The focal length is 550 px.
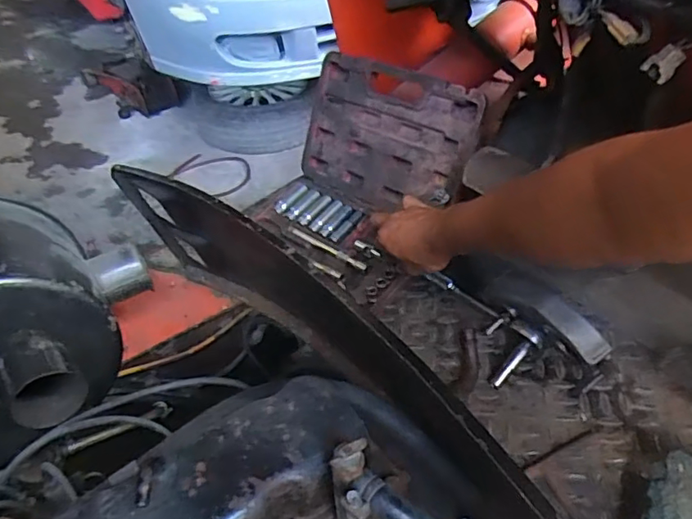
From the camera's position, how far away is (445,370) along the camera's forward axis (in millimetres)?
645

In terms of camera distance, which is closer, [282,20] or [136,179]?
[136,179]

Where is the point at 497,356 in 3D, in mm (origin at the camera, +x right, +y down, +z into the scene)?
(180, 115, 652)

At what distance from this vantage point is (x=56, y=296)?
50.2 centimetres

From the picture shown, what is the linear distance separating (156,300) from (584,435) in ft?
1.905

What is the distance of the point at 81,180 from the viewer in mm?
2382

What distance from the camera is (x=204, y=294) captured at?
0.794 m

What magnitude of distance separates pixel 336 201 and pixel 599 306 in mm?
398

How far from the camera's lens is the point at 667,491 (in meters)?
0.458

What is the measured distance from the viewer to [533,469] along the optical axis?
0.543m

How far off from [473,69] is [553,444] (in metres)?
0.607

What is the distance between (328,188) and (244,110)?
1637 mm

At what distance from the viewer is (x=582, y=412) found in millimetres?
589

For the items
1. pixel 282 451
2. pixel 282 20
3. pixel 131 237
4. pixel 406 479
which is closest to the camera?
pixel 282 451

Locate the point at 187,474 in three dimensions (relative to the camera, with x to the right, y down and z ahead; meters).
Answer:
(-0.124, 0.167, 0.427)

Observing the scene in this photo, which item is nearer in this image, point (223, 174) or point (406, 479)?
point (406, 479)

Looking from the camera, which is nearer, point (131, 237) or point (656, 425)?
point (656, 425)

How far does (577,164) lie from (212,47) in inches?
65.08

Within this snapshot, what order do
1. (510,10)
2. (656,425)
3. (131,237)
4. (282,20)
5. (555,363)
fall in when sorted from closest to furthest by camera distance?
(656,425)
(555,363)
(510,10)
(282,20)
(131,237)

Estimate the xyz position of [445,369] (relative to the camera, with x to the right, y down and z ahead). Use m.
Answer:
(0.117, 0.129, 0.645)

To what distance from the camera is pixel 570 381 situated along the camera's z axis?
2.020 ft

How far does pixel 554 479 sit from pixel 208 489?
338 millimetres

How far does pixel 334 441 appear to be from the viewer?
45.8cm
